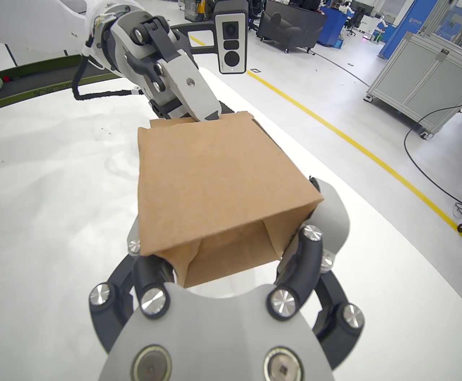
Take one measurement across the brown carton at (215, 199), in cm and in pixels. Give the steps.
Actual size: about 8.0 cm
Endpoints: (138, 206), (317, 191)
Size in the image = sqrt((317 - 138)^2 + (206 - 191)^2) = 180 px
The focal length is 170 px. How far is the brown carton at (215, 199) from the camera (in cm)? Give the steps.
Depth = focal length * actual size / size in the image = 170 * 8.0 / 180 = 7.6 cm
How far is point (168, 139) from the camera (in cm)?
10.2
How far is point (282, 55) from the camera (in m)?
2.948
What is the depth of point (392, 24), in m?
3.868
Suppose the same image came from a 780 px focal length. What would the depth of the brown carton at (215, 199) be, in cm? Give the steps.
Depth = focal length * actual size / size in the image = 780 * 8.0 / 180 = 34.7 cm
